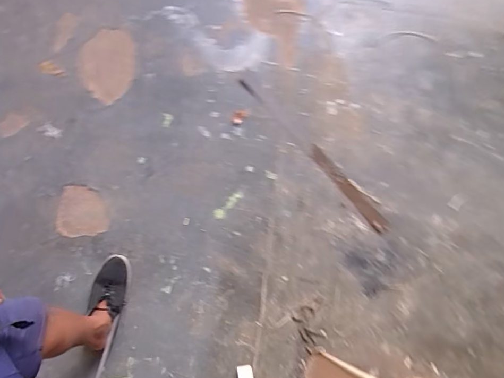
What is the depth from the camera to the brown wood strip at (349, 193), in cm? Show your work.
Opposite edges: (311, 143), (387, 231)
True size across the view ≈ 38.1 cm
Apparent size = √((387 − 311)² + (231 − 143)²) = 116 px
Focal length ≈ 400 px
Distance = focal length × true size / apparent size = 400 × 38.1 / 116 = 131.4 cm
